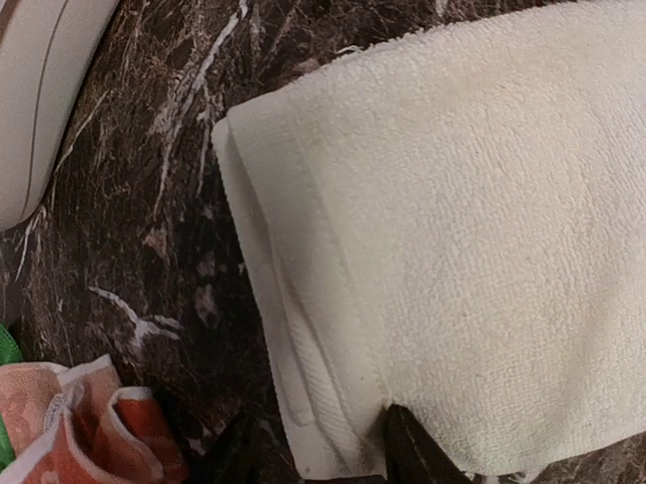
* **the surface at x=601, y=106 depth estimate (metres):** 0.07
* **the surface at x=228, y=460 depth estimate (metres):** 0.06
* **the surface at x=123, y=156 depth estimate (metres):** 0.14
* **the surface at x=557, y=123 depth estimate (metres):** 0.07
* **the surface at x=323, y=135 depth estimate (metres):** 0.10
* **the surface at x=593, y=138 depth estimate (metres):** 0.07
